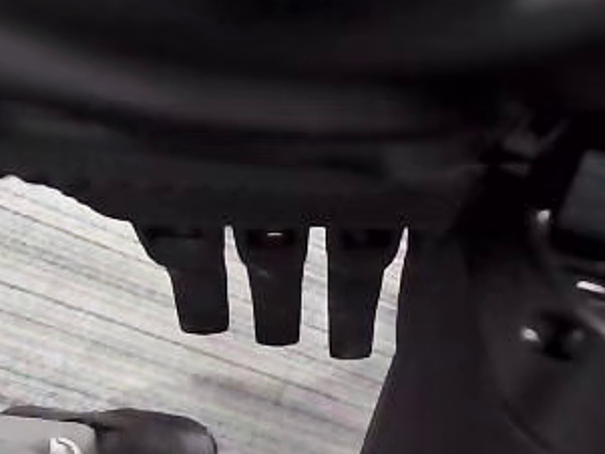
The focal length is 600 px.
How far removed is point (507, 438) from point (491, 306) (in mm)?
15

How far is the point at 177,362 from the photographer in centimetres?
59.4

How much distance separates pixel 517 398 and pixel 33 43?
54 mm

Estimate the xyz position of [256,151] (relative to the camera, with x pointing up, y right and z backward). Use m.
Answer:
(0.007, -0.004, -0.060)

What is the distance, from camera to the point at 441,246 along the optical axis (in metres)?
0.07

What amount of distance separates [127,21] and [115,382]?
0.58m

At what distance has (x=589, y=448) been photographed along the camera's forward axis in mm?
56

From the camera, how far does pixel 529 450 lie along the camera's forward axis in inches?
2.31

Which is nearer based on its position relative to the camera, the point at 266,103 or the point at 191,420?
the point at 266,103

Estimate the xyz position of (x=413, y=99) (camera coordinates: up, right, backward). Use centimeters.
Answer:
(1.1, 0.9, -5.3)

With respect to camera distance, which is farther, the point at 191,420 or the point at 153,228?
the point at 191,420

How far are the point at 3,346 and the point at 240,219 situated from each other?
57.3 cm

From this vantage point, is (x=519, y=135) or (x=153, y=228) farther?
(x=153, y=228)

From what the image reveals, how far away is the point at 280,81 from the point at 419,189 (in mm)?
21

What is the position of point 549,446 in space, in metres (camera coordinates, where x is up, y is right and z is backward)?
(-0.023, 0.026, -0.058)

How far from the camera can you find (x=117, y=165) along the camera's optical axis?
0.221 ft

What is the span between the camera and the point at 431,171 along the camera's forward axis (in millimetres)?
63

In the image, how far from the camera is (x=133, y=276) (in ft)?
2.00

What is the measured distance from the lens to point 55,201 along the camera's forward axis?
61.2cm

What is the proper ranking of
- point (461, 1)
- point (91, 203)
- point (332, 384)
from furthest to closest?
point (332, 384) > point (91, 203) > point (461, 1)

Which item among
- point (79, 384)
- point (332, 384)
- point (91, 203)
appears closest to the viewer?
point (91, 203)

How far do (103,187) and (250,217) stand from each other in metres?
0.02

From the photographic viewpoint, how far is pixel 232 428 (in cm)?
58.7
